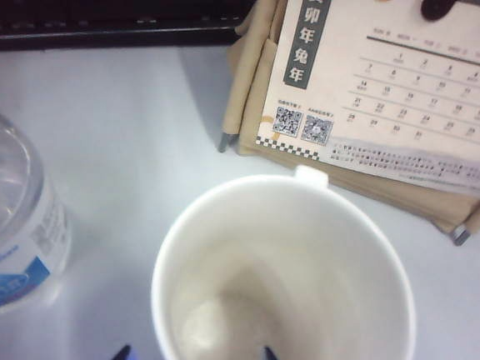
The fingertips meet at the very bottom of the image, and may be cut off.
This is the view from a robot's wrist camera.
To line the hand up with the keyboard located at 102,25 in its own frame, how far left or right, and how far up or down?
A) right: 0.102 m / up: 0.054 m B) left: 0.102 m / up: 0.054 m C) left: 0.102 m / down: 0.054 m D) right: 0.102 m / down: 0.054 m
B)
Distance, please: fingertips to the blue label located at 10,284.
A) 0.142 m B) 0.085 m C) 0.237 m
A)
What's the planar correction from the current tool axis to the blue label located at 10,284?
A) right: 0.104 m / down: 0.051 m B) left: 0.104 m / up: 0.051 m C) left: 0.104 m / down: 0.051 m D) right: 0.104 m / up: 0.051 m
C)
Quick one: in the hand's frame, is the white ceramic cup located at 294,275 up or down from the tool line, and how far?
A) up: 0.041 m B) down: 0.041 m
B)
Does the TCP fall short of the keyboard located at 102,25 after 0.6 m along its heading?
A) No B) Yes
A)
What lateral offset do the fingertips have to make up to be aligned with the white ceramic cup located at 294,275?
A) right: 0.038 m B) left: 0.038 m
A)
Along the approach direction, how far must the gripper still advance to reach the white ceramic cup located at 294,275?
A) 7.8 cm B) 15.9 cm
A)
